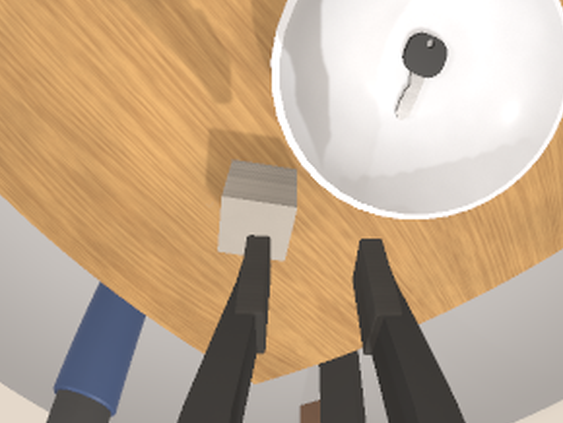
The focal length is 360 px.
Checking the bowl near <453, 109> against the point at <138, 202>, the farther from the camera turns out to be the point at <138, 202>.
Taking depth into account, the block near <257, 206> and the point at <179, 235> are 0.080 m apart.
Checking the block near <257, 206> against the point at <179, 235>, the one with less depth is the block near <257, 206>.
